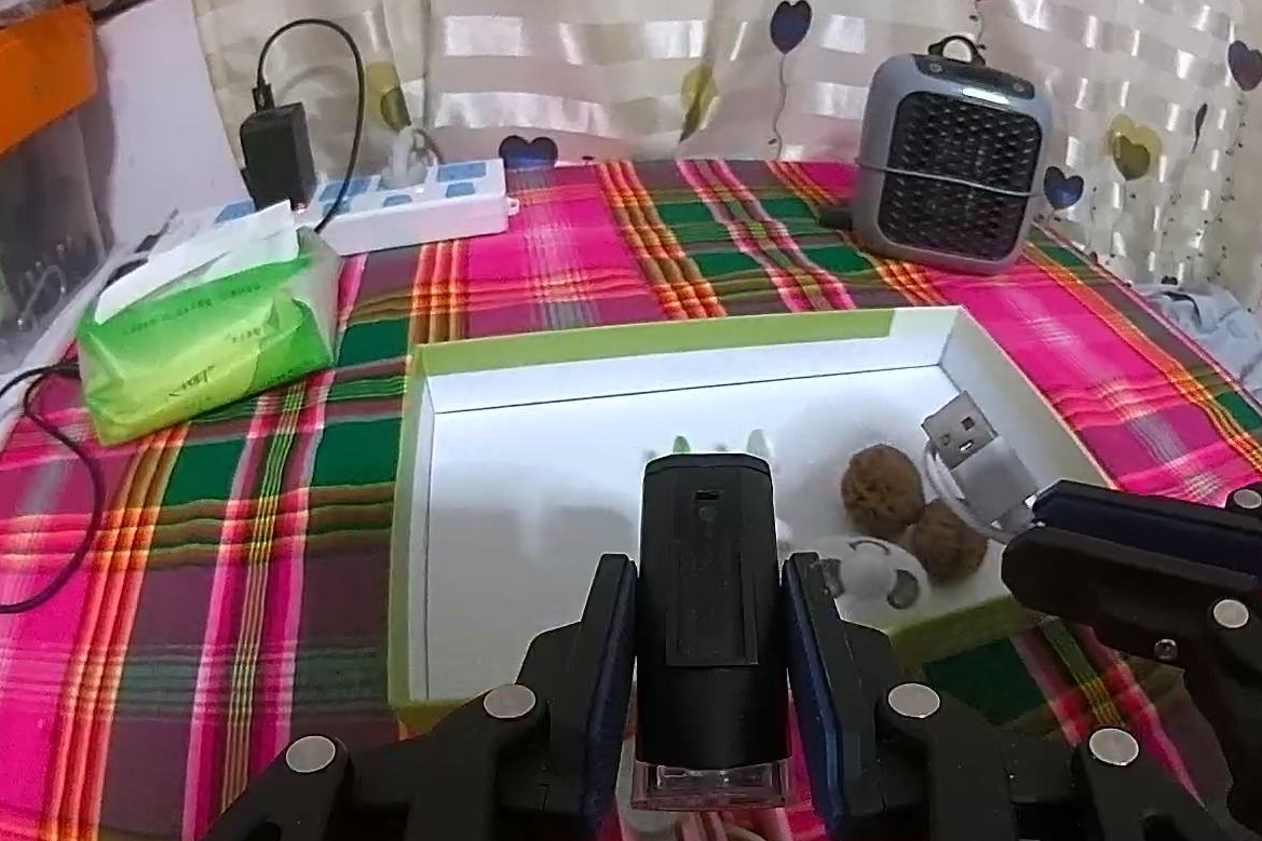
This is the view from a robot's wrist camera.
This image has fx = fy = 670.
Which is less likely to get stuck when fed through a small hole, the brown lumpy ball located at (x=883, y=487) or the grey heater?
A: the grey heater
B: the brown lumpy ball
B
If this photo were placed immediately to the left of another photo, would the grey heater be closer to the join than to this photo's outer edge?
A: no
B: yes
B
From the camera's view, the green tissue pack is on which side of the grey heater: left or right?
A: right
B: left
B
If someone subtracted the length of the grey heater from the length of the brown lumpy ball and got a negative number, did they make an error?
A: yes
B: no
B
With 12 o'clock as straight ahead, which is closer to the direction of the brown lumpy ball for a viewer in front of the camera looking back at it: 3 o'clock or 9 o'clock?
A: 3 o'clock
B: 9 o'clock
B
By the rule that equal-sized things look smaller with distance, which of two equal-sized objects at these positions would seem largest, the brown lumpy ball or the grey heater?
A: the brown lumpy ball
B: the grey heater
A
